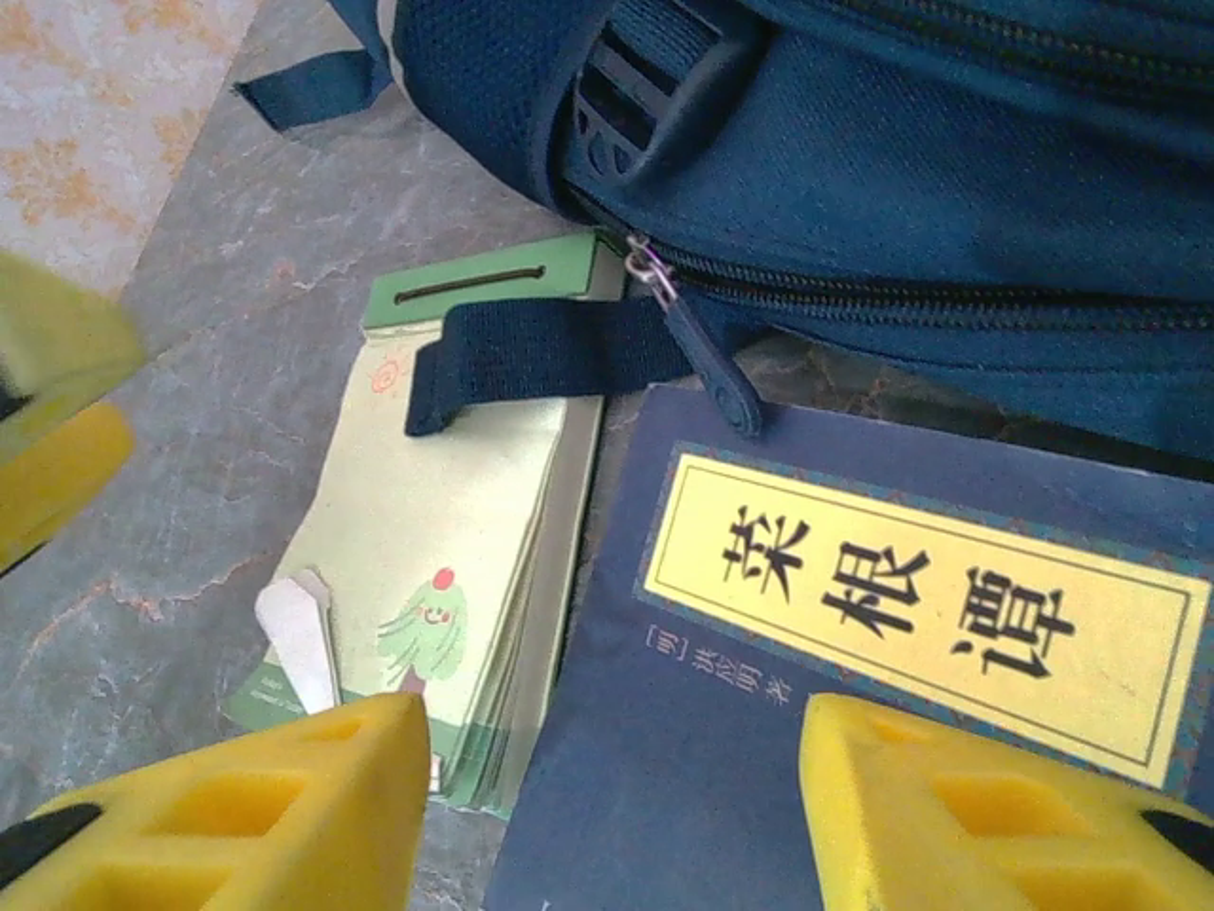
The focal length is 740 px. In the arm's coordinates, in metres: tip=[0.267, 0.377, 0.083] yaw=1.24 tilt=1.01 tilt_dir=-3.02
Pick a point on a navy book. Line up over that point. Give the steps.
Navy book: at (854, 665)
Spot straight below the gripper: (786, 740)
Gap right in the picture ≈ 0.015 m
Gap up in the picture ≈ 0.012 m
Picture right, in the arm's axes = (cos(yaw), sin(yaw)) = (cos(1.24), sin(1.24)) = (0.325, 0.946)
Picture up, in the arm's axes = (-sin(yaw), cos(yaw)) = (-0.946, 0.325)
Move = gap right · picture right + gap up · picture up = 0.015 · (0.325, 0.946) + 0.012 · (-0.946, 0.325) = (-0.006, 0.018) m
New position = tip + move = (0.267, 0.377) + (-0.006, 0.018) = (0.261, 0.395) m
Length of the move = √((-0.006)² + 0.018²) = 0.019 m
Lined up before the move (within 0.02 m)? 0.019 < 0.02, so yes
